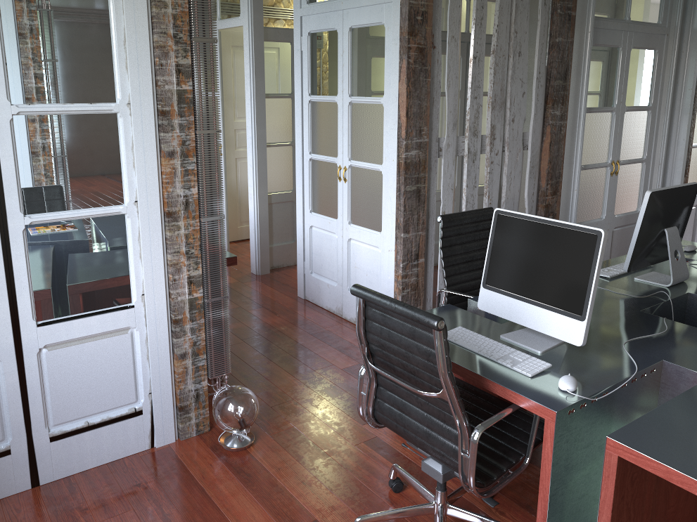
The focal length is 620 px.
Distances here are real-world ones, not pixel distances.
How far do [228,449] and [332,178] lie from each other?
7.12 ft

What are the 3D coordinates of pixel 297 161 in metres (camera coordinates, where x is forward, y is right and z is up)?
(4.81, -0.40, 0.77)

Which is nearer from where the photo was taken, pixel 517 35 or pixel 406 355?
pixel 406 355

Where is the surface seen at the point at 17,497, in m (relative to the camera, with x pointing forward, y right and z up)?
(2.67, -1.39, -0.99)

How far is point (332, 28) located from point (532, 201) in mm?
1813

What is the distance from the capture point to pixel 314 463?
2.91 m

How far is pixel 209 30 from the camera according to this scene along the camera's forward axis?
8.73 ft

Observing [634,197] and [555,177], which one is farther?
[634,197]

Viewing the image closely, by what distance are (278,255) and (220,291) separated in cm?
288

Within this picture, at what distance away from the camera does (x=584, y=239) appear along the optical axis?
2.17 meters

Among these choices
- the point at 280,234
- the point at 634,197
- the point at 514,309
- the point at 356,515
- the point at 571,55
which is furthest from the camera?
the point at 280,234

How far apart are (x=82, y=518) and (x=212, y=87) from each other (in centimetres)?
187

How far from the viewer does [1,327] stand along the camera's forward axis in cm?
250

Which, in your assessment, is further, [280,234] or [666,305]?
[280,234]

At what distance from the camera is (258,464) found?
2901 millimetres

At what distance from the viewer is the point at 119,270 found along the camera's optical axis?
2.74 meters

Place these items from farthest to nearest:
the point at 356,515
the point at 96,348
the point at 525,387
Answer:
the point at 96,348 → the point at 356,515 → the point at 525,387

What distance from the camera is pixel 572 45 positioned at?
13.3 ft

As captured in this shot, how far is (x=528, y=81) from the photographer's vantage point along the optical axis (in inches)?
238

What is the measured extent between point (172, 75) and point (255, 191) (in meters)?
2.84

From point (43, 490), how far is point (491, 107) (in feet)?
10.2

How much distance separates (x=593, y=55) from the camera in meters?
4.30

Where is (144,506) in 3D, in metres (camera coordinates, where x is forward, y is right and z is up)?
(2.61, -0.84, -1.01)
